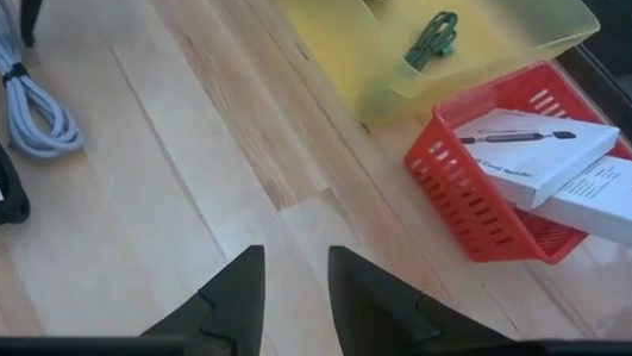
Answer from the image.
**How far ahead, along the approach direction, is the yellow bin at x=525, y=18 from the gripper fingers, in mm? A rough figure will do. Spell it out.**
three hundred thirty-seven millimetres

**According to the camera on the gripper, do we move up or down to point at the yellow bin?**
up

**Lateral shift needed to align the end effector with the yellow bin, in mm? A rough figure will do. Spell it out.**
right by two hundred sixty-one millimetres

